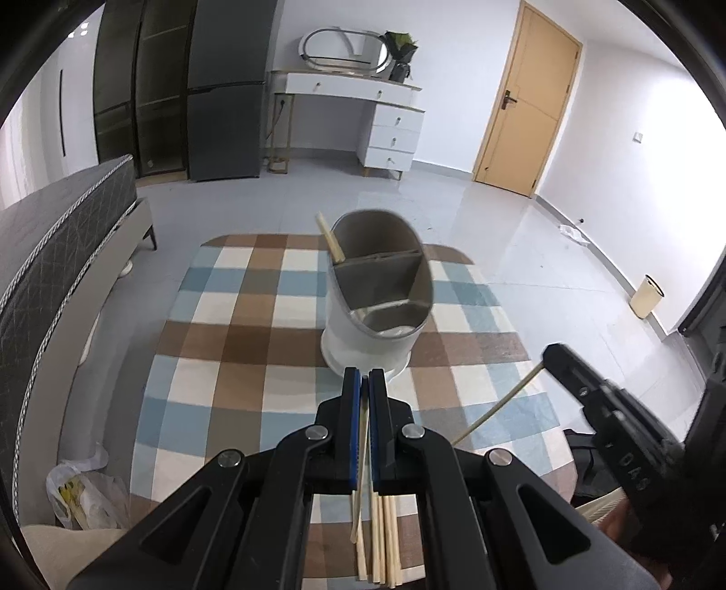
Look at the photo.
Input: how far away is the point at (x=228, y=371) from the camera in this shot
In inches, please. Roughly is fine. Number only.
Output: 13
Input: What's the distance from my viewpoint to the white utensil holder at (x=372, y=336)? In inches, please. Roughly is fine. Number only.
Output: 10
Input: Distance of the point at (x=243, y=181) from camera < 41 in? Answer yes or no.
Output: No
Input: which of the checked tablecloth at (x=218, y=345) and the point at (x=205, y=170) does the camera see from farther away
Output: point at (x=205, y=170)
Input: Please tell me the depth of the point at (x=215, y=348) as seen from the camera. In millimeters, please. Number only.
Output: 339
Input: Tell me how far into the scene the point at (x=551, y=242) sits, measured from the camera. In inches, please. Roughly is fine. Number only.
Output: 71
